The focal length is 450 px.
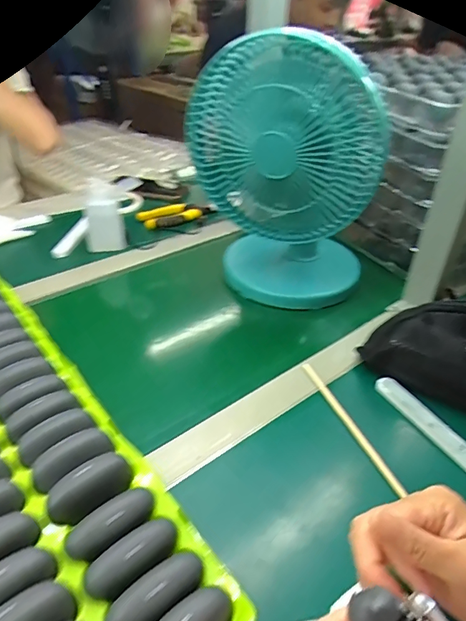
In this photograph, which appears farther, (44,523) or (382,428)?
(382,428)

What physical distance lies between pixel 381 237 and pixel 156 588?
1.961 feet

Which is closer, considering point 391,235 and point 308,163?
point 308,163

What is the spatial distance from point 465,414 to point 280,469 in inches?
7.74

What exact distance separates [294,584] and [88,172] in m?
0.940

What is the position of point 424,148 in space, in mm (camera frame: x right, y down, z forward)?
(248, -210, 583)

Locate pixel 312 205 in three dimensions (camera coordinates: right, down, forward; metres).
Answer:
(0.095, -0.125, 0.534)

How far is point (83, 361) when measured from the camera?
0.820 metres

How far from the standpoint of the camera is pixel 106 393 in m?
0.842

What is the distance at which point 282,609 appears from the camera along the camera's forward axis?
0.310 m

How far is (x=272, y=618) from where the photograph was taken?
306mm

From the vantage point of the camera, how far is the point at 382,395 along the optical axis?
473 mm

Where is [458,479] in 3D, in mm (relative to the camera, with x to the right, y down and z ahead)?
(202, 152, 404)

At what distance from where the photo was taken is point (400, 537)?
0.821 ft

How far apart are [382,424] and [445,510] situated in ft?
0.659

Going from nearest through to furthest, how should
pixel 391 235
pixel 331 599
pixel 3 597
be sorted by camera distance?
pixel 3 597 → pixel 331 599 → pixel 391 235

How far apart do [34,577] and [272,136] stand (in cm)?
45.1

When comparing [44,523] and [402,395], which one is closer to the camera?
[44,523]

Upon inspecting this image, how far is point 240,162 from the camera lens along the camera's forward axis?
537 mm

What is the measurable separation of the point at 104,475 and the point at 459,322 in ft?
1.204

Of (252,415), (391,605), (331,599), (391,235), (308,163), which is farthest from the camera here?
(391,235)

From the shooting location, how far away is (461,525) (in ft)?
0.870

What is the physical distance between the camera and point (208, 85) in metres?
0.507
